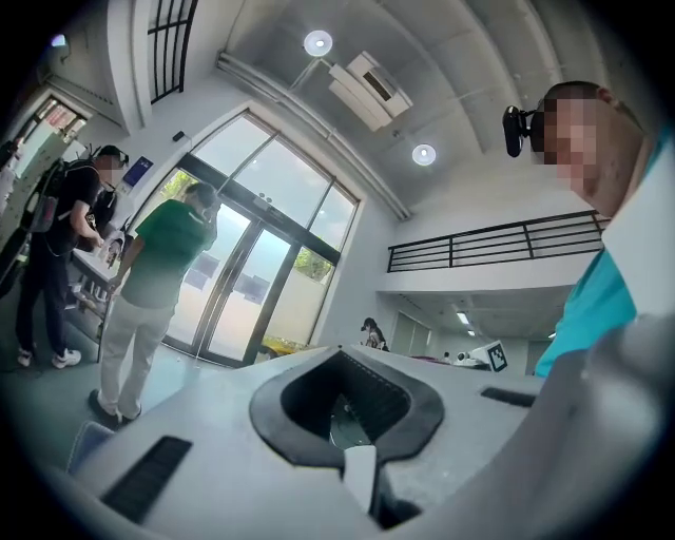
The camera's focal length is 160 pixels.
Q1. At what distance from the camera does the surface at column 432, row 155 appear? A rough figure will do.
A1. Seen from the camera, the surface at column 432, row 155 lies at a depth of 2.79 m.

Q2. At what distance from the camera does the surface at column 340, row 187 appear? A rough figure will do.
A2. Seen from the camera, the surface at column 340, row 187 lies at a depth of 3.89 m.

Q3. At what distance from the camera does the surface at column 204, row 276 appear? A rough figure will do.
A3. Seen from the camera, the surface at column 204, row 276 lies at a depth of 1.98 m.

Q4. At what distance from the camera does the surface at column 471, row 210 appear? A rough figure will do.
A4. Seen from the camera, the surface at column 471, row 210 lies at a depth of 2.92 m.

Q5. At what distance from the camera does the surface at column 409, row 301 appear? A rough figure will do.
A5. Seen from the camera, the surface at column 409, row 301 lies at a depth of 4.72 m.

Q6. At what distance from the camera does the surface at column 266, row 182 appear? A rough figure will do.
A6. Seen from the camera, the surface at column 266, row 182 lies at a depth of 2.73 m.

